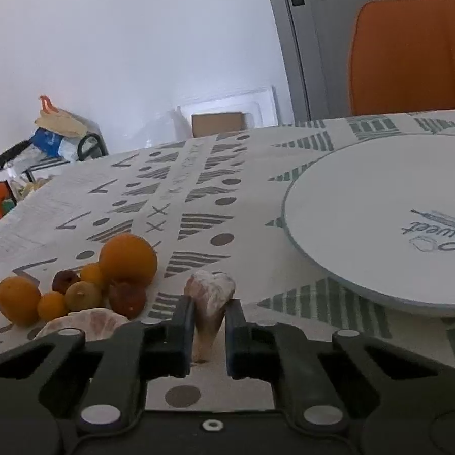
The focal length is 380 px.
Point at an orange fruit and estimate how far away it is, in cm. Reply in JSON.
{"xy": [127, 256], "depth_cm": 25.3}
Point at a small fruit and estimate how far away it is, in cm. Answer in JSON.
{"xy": [82, 297], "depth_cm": 24.7}
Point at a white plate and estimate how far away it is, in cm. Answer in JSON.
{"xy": [431, 224], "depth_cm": 24.1}
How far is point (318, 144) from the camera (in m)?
0.413
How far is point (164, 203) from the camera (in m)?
0.362
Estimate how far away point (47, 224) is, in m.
0.416
